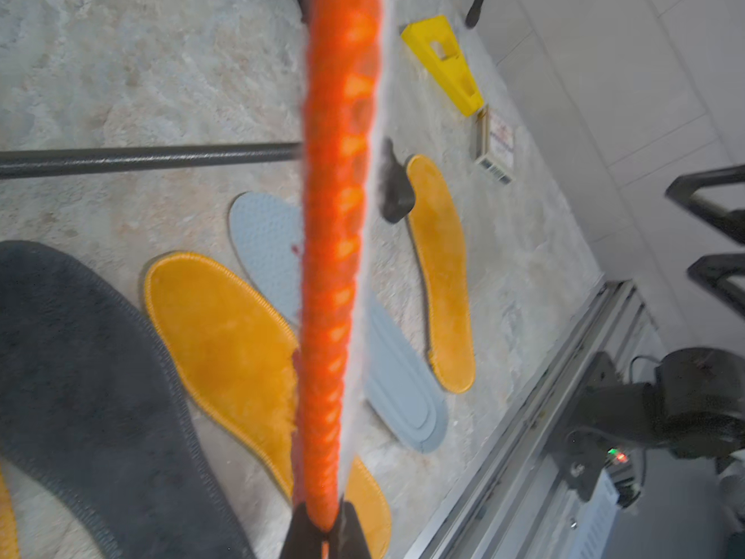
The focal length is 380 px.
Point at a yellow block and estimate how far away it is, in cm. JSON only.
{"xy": [429, 38], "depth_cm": 48.9}
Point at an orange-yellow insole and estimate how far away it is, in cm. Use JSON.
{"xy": [436, 231], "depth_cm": 39.3}
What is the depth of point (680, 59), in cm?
50.9
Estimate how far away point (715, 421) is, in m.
0.33
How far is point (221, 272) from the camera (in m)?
0.26
